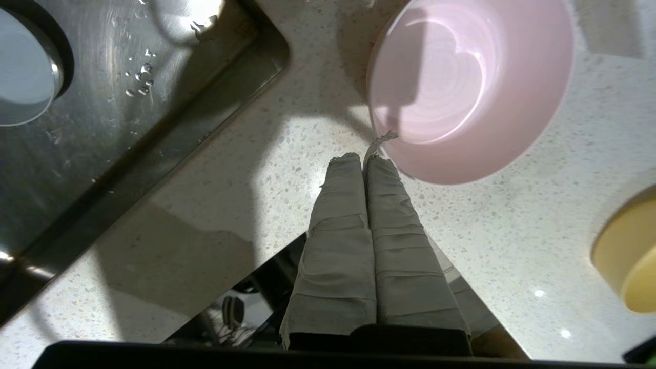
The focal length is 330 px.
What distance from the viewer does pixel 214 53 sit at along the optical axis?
37.7cm

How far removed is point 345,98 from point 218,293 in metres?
0.190

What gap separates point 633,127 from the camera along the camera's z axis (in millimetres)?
274

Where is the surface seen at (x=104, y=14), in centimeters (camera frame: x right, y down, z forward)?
(-24.1, -18.3, 35.1)

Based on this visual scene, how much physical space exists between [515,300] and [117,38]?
0.521 m

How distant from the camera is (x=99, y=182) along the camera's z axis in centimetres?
43.0

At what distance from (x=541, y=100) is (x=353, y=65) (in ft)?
0.385

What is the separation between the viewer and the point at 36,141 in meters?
0.395

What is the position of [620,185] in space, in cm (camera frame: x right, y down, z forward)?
(26.9, 0.0, 30.3)

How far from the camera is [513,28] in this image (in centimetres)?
20.1

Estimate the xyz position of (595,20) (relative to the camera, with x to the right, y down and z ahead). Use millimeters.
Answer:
(174, -108, 215)

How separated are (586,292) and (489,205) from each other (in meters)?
0.200

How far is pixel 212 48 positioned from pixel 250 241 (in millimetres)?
242

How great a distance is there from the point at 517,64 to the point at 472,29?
3.7 centimetres

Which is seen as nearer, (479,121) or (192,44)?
(479,121)

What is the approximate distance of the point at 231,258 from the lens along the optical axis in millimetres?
261

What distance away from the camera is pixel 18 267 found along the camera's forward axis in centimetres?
45.9

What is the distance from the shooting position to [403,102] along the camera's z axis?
0.222 m

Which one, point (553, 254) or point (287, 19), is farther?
point (553, 254)

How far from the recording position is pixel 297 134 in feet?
0.734

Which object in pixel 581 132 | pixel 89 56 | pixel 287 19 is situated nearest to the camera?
pixel 287 19

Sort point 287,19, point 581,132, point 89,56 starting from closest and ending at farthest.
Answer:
point 287,19
point 581,132
point 89,56

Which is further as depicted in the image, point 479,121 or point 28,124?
point 28,124
